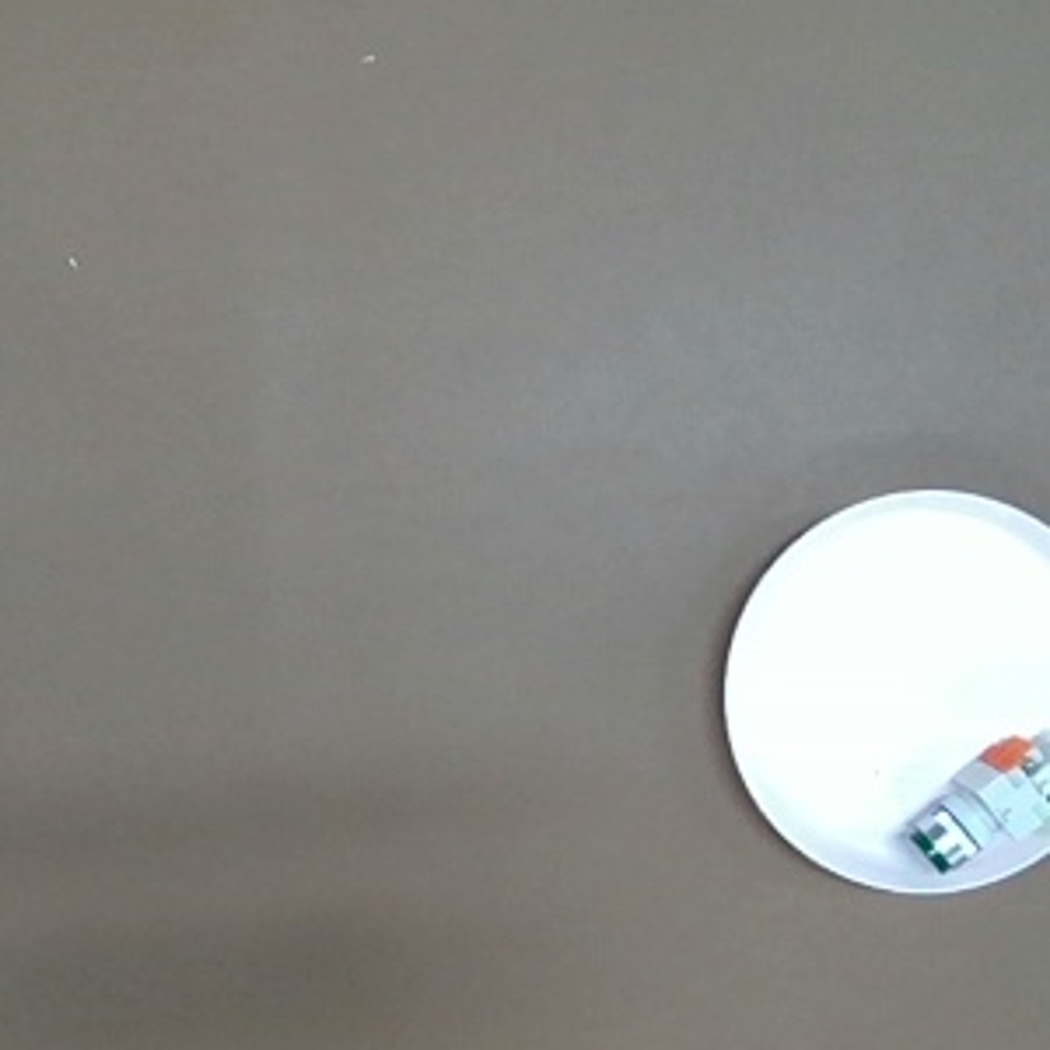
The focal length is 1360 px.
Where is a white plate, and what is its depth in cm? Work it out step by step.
Pixel: (929, 628)
Edge pixels: (929, 491), (929, 890)
Size in pixels = 890 − 491 = 399 px
Actual size ≈ 18.3 cm
Depth = focal length × actual size / size in pixels = 1360 × 18.3 / 399 = 62.4 cm
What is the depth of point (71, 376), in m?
0.638
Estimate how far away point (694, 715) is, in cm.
63.8
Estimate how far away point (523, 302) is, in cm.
62.9
